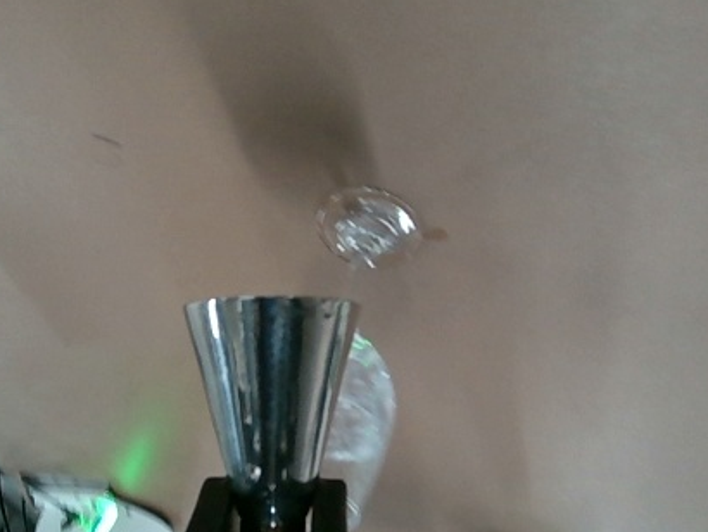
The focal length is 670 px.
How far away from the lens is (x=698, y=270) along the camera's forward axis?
1.389 feet

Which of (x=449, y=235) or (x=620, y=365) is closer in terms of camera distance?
(x=449, y=235)

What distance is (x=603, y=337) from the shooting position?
19.13 inches

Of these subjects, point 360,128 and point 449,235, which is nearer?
point 360,128

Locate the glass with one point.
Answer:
[366,227]

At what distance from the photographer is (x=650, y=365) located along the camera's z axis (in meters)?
0.498

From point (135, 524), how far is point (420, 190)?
75.0 centimetres

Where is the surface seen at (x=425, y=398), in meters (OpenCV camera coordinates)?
(0.062, 0.116, 0.589)

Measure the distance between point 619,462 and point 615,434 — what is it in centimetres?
4.5

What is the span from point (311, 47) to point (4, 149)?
0.250 m

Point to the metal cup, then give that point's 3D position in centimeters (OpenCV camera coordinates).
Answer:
[271, 387], at (-1.7, 2.5, 13.8)

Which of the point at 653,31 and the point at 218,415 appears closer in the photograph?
the point at 218,415

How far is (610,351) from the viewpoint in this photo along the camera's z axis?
0.496 m

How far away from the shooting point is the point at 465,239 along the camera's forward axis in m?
0.443

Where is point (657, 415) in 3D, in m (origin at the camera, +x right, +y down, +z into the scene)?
(0.241, 0.119, 0.541)

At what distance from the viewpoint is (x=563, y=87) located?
0.353 meters

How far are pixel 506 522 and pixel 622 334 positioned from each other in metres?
0.350

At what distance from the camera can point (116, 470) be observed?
866mm

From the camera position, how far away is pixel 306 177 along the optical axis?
43.0 cm
